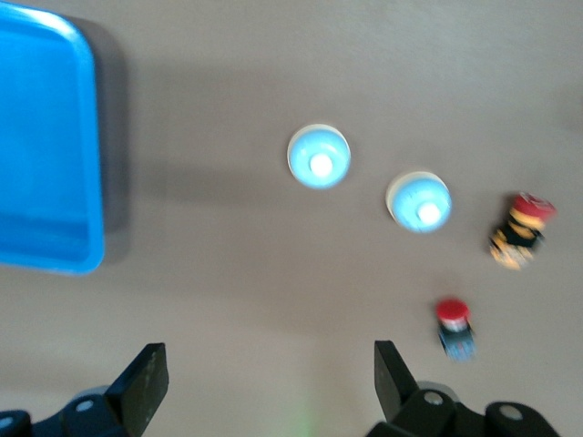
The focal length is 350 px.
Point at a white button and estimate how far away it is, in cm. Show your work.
Pixel: (321, 163)
Edge pixels: (313, 156), (329, 173)
Size in pixels = sqrt((329 - 313)^2 + (173 - 156)^2) = 23 px
Actual size ≈ 2.3 cm
Distance from the camera = focal length * actual size / size in pixels = 350 * 2.3 / 23 = 35.0 cm
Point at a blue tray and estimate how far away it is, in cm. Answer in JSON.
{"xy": [51, 216], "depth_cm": 39.9}
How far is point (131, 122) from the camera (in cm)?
35.7
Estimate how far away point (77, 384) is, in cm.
52.2
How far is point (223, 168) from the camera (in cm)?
37.7
